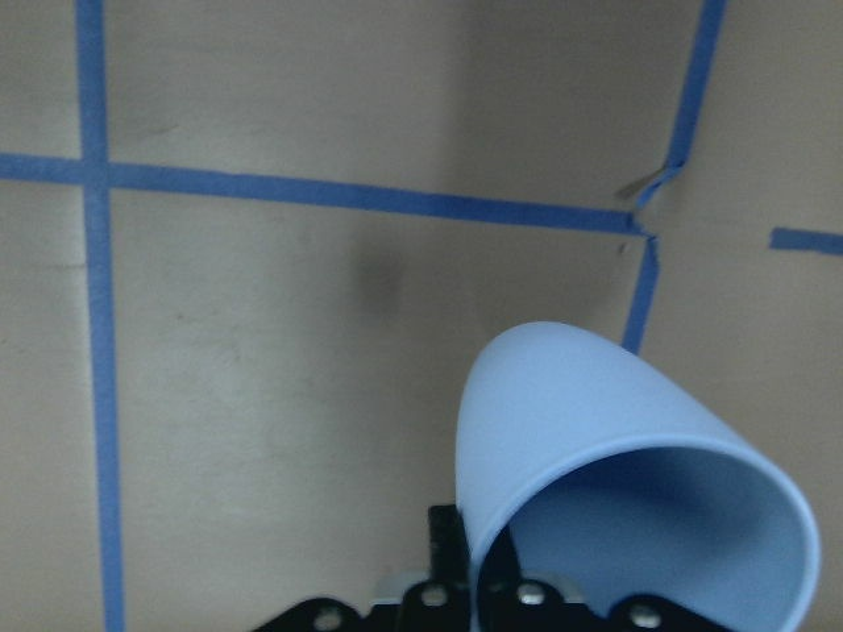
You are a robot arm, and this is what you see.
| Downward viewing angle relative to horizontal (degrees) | 69 |
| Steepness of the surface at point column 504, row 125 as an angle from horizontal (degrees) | 0 |
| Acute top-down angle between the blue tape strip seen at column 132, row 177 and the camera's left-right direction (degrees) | 6 |
